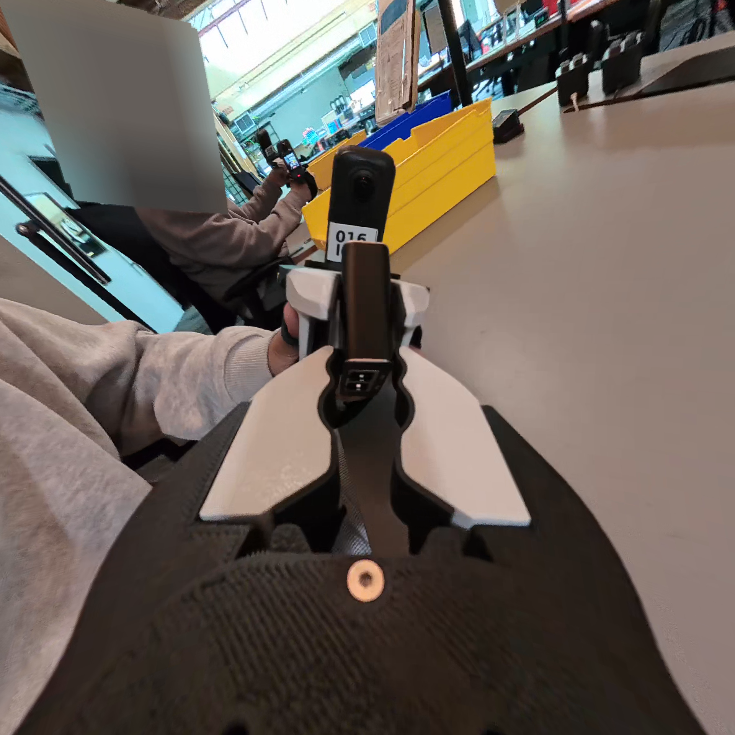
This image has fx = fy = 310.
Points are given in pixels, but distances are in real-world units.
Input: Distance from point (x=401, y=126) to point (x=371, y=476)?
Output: 32 inches.
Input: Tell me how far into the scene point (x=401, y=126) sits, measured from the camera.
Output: 28 inches.
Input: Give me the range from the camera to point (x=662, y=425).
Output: 6 inches.
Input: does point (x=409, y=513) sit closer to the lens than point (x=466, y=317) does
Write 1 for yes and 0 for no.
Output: 1
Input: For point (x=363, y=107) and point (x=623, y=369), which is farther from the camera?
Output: Point (x=363, y=107).
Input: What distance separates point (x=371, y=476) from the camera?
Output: 9 inches.
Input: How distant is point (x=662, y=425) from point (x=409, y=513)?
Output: 6 inches.
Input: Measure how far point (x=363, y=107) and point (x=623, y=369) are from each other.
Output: 247 inches.
